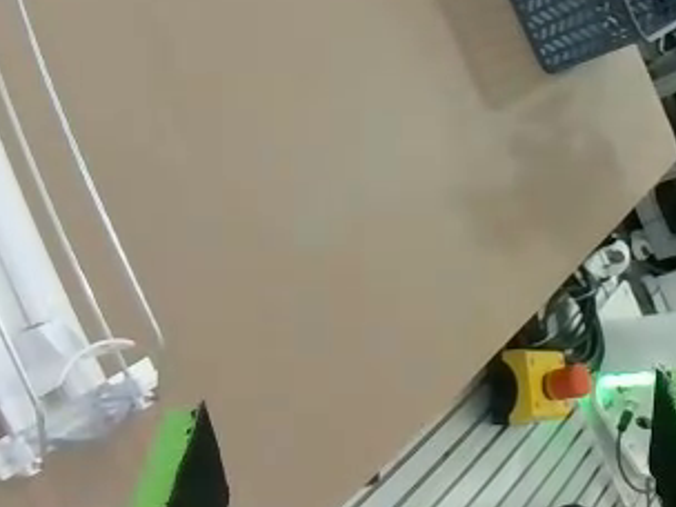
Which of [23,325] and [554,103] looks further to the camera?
[554,103]

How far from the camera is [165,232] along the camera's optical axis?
1.587 ft

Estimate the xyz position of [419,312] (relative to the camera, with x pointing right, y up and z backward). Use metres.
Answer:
(0.062, -0.046, -0.619)

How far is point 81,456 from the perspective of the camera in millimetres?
412

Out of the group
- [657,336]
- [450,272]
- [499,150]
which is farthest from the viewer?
[657,336]

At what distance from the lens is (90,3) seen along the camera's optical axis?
47.9cm

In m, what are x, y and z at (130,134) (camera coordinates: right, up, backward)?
(-0.129, 0.071, -0.481)

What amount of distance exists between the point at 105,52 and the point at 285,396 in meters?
0.247

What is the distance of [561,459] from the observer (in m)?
0.932

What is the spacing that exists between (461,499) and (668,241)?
7.820 feet

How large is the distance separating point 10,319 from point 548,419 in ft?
2.055

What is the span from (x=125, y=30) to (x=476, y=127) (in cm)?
36.1

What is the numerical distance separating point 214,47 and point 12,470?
31.2 centimetres

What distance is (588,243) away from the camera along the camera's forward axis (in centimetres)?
82.8

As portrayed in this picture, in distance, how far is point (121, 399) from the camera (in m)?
0.407

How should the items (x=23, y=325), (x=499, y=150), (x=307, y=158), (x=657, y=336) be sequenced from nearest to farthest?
(x=23, y=325) < (x=307, y=158) < (x=499, y=150) < (x=657, y=336)

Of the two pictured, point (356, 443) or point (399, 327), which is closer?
point (356, 443)

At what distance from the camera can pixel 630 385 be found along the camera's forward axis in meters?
0.964

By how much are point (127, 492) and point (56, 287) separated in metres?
0.118

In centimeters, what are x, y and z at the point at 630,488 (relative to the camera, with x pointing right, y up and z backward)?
(38.7, -32.4, -100.6)

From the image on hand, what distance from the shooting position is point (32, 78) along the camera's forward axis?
0.441m

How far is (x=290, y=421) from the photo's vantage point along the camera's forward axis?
0.512m

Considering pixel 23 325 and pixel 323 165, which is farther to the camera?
pixel 323 165
